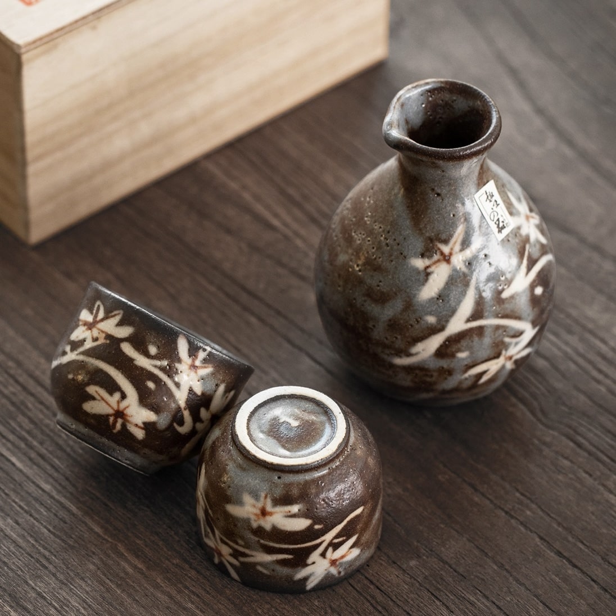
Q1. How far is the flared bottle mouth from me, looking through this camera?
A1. 55.8 centimetres

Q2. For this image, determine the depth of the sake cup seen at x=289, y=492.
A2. 50.1 centimetres

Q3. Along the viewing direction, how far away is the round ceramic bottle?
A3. 53.9 centimetres

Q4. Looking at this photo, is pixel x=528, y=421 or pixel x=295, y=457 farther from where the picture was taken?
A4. Pixel x=528, y=421

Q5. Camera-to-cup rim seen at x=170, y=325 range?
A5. 53.3 centimetres

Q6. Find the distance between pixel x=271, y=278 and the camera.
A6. 65.5 centimetres

